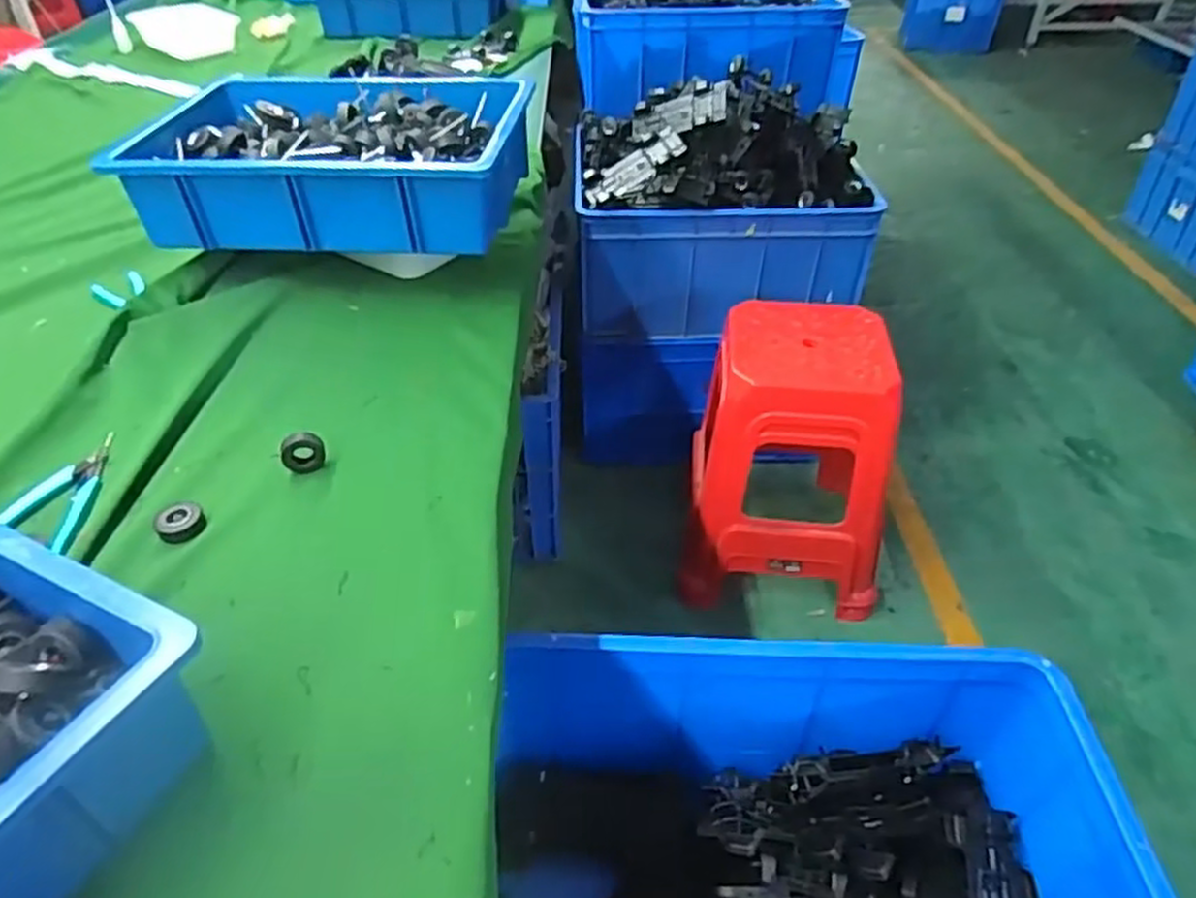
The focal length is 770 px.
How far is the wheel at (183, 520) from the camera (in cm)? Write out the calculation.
Endpoints: (153, 523), (207, 523)
Physical span: about 4.4 cm
Span in the image = 207 - 153 = 54 px
Distance from the camera = focal length * physical span / span in the image = 770 * 4.4 / 54 = 62.7 cm
